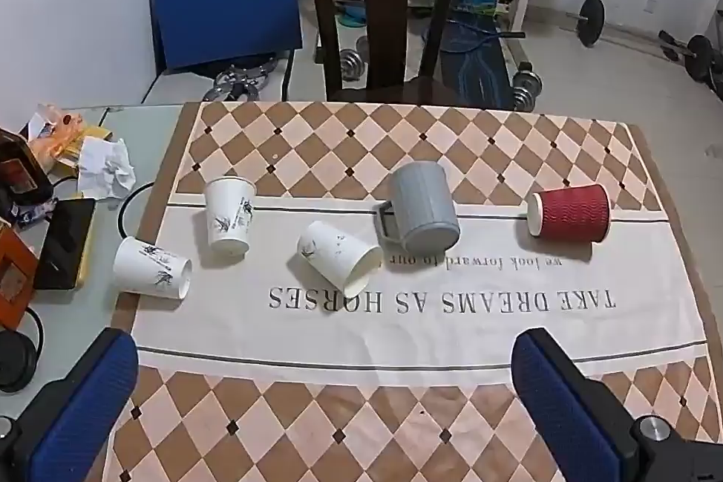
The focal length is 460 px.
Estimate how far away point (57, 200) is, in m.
0.652
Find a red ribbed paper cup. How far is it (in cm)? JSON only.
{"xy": [570, 215], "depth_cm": 55.7}
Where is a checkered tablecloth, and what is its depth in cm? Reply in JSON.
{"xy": [393, 437], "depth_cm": 45.1}
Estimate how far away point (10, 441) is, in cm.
6.2
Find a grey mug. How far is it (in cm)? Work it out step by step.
Position in the image: (422, 208)
Opposite edges: (400, 167), (427, 255)
Span in pixels = sqrt((427 - 400)^2 + (255 - 167)^2) = 92 px
Physical span: about 12.0 cm
Depth = focal length * physical span / span in pixels = 460 * 12.0 / 92 = 60.0 cm
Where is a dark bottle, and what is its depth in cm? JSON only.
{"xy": [11, 170], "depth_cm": 59.2}
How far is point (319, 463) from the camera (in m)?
0.434
